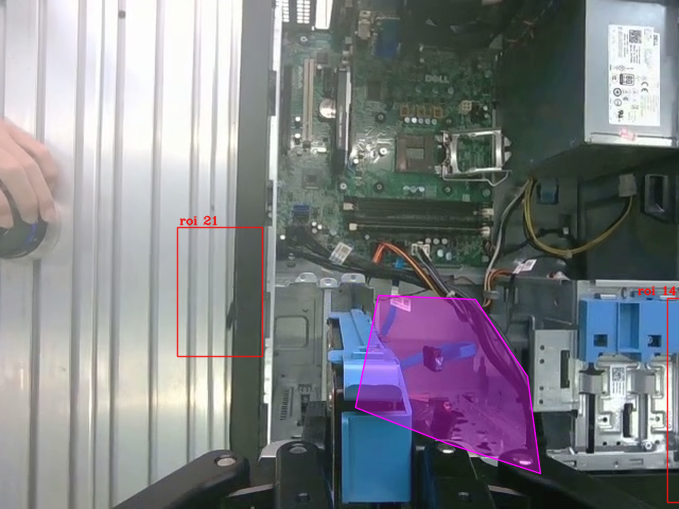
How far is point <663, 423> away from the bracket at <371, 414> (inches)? 12.5 in
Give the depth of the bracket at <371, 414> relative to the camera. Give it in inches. 5.0 in
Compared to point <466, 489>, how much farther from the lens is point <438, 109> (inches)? 14.0 in
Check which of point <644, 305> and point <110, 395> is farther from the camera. Point <110, 395>
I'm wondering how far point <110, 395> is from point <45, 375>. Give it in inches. 2.8 in
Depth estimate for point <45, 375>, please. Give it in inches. 17.3 in
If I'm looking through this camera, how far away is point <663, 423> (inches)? 12.6 in
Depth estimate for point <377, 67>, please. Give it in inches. 17.8 in
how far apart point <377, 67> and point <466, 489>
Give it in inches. 17.5 in
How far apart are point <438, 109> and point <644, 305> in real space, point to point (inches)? 10.6 in
